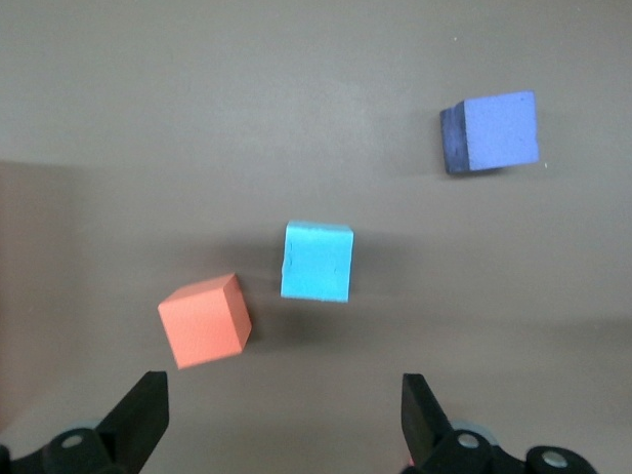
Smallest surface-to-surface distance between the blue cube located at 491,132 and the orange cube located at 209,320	0.223 m
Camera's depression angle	82 degrees
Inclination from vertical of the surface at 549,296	90 degrees
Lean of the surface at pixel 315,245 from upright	89 degrees
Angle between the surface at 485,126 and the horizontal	3 degrees
